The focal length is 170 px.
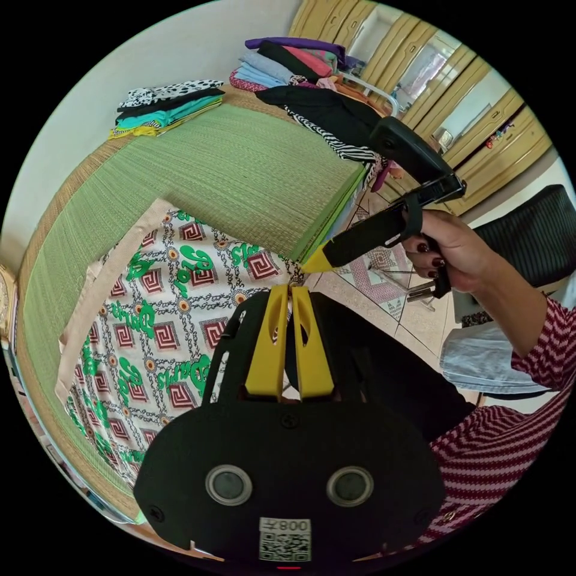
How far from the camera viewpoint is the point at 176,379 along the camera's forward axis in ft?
0.724

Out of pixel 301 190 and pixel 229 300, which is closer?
pixel 229 300

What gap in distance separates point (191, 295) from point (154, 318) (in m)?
0.084

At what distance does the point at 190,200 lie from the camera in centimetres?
32.8

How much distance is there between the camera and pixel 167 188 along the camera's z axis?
327 millimetres

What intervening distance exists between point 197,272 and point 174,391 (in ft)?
0.711

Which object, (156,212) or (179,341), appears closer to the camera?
(179,341)

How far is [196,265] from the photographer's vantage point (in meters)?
0.284

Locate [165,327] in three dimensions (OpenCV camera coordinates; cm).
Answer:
(-22.0, 6.0, 24.1)

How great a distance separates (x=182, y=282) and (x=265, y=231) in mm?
199

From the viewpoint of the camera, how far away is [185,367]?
23.0cm

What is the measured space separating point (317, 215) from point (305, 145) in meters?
0.379

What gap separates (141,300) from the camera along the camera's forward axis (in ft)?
0.788

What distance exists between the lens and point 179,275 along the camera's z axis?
271 millimetres

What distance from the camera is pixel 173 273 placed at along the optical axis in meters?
0.269

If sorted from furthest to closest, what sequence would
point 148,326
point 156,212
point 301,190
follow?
1. point 301,190
2. point 156,212
3. point 148,326

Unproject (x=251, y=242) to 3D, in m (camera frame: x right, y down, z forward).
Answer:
(-0.084, -0.104, 0.330)

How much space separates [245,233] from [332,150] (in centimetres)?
54.0

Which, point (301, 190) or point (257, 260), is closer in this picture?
point (257, 260)

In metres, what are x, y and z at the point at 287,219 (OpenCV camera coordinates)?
(-0.009, -0.168, 0.364)

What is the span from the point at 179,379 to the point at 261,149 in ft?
2.173

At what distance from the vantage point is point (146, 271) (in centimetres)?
24.9

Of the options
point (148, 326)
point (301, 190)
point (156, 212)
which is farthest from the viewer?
point (301, 190)
